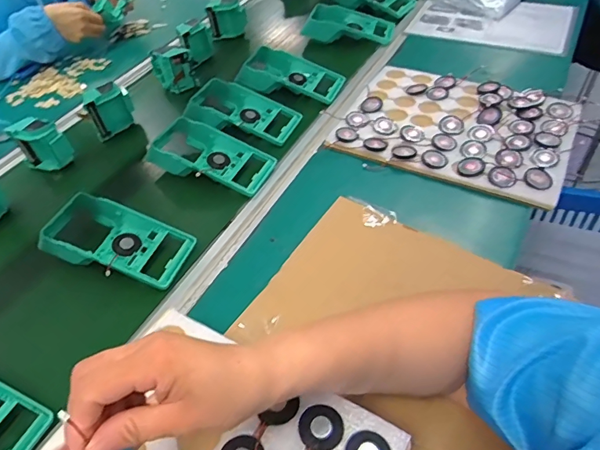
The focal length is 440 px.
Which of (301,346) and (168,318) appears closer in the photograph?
(301,346)

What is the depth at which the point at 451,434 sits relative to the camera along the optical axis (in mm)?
383

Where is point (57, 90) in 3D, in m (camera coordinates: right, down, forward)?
(-0.505, -0.279, 0.909)

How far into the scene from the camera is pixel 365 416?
1.115ft

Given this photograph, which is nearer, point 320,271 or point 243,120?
point 320,271

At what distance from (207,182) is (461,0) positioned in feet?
2.53

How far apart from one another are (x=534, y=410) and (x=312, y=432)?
0.16m

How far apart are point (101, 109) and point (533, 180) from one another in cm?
68.4

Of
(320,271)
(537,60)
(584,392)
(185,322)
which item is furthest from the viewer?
(537,60)

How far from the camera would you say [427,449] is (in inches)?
14.96

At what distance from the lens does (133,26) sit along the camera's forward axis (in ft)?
3.62

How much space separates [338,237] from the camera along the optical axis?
1.732ft

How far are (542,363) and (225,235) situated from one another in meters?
0.39

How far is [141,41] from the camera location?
104.3cm

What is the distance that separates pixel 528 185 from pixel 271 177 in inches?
14.06

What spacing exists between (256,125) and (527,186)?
417 millimetres

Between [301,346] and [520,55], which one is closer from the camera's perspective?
[301,346]

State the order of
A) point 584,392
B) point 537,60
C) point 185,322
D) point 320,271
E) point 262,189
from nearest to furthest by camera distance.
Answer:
point 584,392, point 185,322, point 320,271, point 262,189, point 537,60

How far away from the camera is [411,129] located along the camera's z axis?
2.208ft

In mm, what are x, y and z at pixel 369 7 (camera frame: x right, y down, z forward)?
(163, -511, 1022)

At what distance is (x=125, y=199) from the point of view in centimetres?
79.8

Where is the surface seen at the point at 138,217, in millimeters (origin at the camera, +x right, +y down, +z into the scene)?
(-213, -10, 574)

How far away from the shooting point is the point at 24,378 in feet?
1.60
